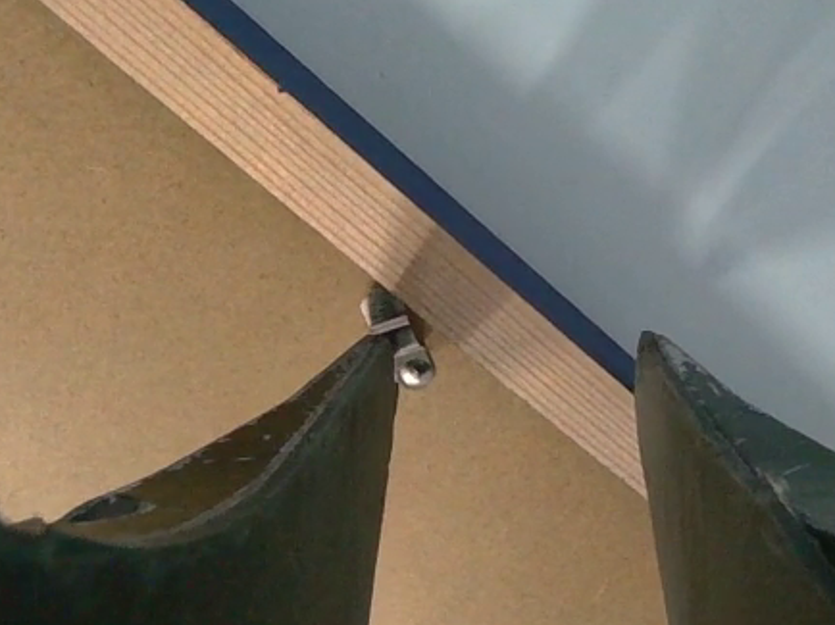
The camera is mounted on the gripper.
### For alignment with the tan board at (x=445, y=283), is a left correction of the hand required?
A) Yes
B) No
A

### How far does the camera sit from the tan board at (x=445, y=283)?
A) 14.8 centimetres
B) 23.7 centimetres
A

